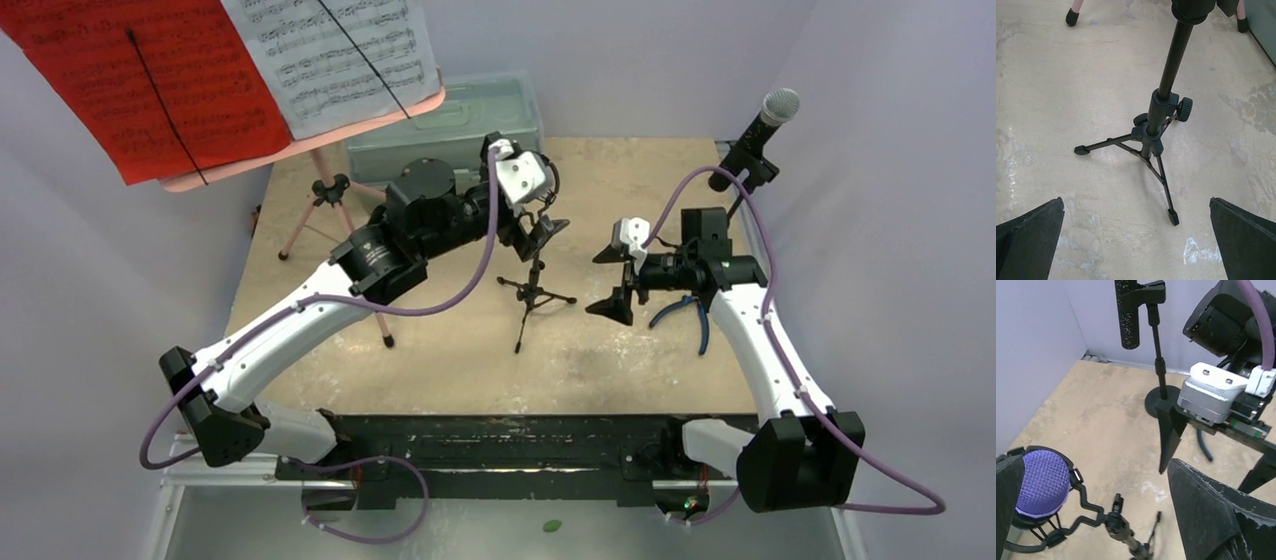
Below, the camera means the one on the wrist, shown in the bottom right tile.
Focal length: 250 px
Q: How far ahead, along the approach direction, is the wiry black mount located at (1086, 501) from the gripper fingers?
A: Along the gripper's pointing direction, the wiry black mount located at (1086, 501) lies ahead of the fingertips by 26 millimetres.
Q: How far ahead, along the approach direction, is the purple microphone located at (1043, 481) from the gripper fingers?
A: Along the gripper's pointing direction, the purple microphone located at (1043, 481) lies ahead of the fingertips by 9 millimetres.
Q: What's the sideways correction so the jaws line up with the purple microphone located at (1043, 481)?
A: Relative to the jaws, the side-to-side position of the purple microphone located at (1043, 481) is 40 millimetres left.
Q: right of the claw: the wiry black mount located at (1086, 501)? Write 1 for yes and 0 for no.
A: 0
